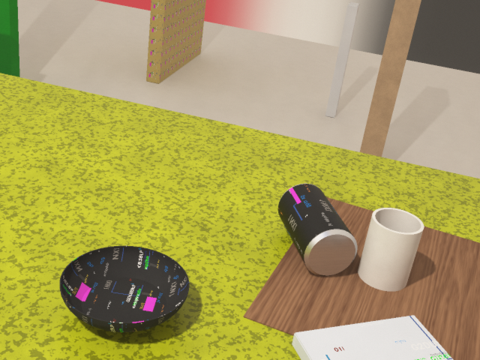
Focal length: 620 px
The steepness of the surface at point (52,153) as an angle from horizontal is 0°.
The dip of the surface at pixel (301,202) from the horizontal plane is 33°.
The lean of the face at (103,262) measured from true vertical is 37°.
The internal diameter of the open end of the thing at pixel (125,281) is 128 mm.
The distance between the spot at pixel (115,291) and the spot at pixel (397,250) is 319 mm.
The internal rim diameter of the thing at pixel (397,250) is 54 mm.
